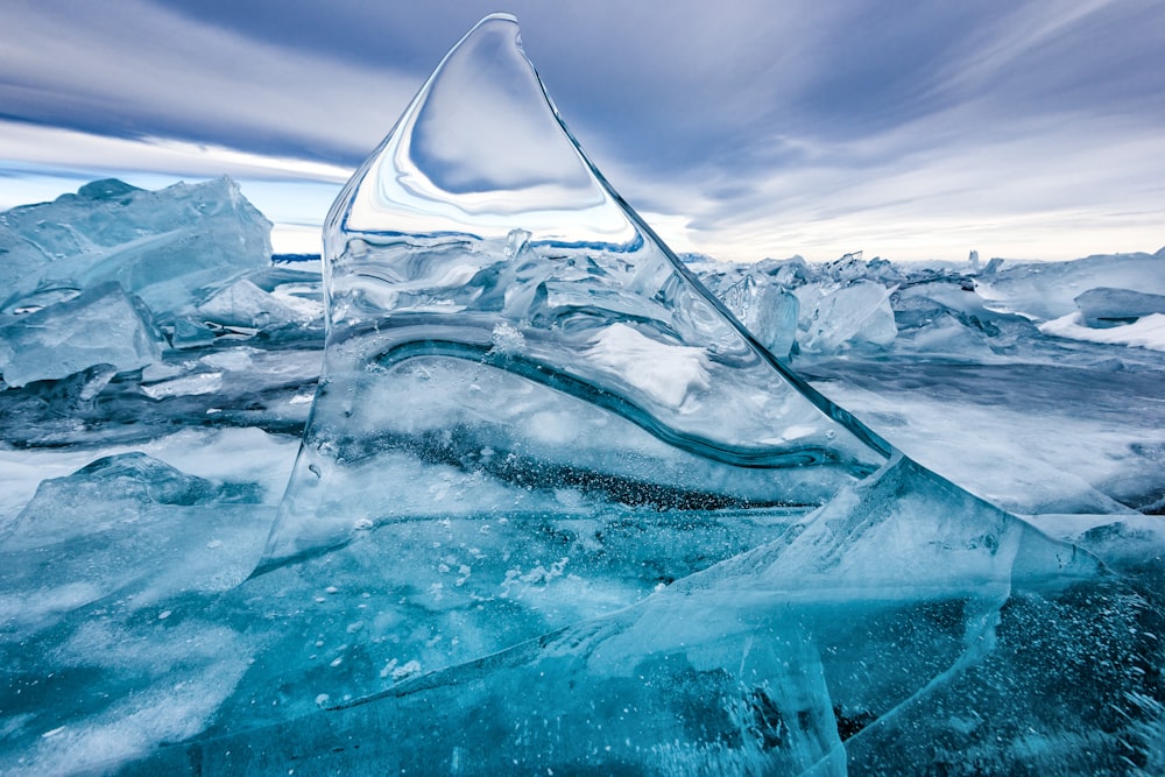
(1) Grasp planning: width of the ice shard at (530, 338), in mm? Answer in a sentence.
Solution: The estimated width of the ice shard at (530, 338) is 650 millimeters.
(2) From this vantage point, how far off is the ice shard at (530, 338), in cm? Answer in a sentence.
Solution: The camera is separated from the ice shard at (530, 338) by 72.2 centimeters.
